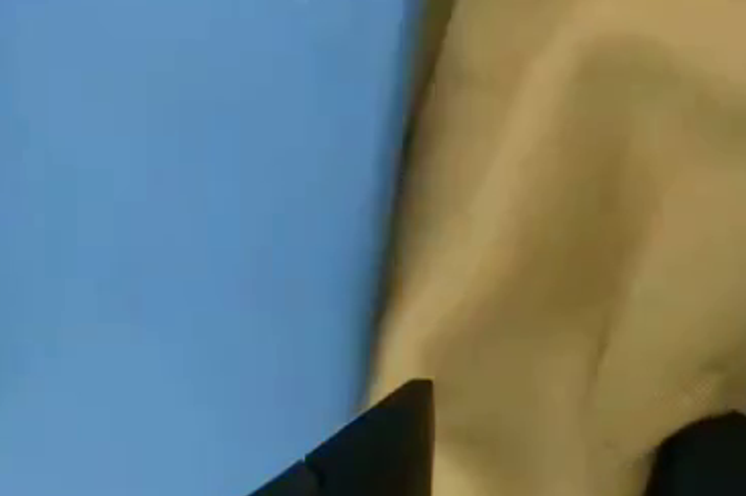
Quick check: fingertips to the napkin at (529, 389), along the approach axis, how far?
1.7 centimeters
Is the pointing axis of your fingers within 1.8 centimeters of the napkin at (529, 389)?
A) No B) Yes
B
